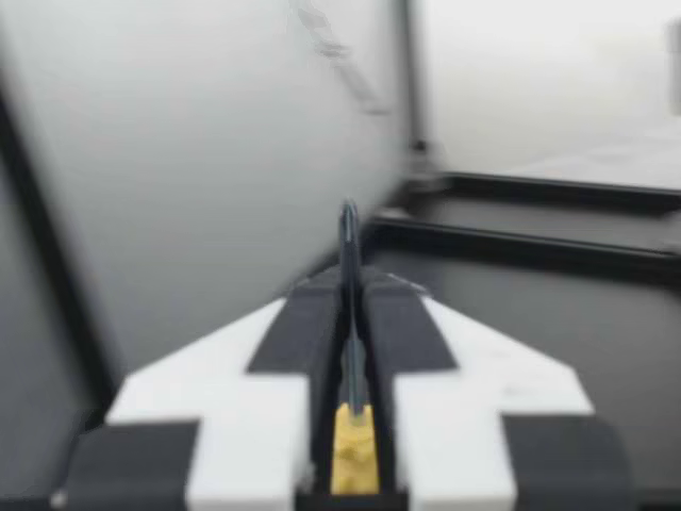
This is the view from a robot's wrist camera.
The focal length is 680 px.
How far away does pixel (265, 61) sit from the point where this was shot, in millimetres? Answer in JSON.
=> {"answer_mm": 581}
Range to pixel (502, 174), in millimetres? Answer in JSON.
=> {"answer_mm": 915}
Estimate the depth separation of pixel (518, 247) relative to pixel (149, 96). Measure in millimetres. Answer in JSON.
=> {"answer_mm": 244}
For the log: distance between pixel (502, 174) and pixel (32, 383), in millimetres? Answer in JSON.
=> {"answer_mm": 660}
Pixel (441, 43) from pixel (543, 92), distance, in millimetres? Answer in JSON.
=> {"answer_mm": 143}
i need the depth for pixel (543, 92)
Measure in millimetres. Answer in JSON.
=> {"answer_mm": 859}
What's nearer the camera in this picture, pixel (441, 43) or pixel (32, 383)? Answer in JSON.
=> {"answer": "pixel (32, 383)"}
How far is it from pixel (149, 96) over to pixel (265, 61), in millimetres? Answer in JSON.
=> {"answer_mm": 146}
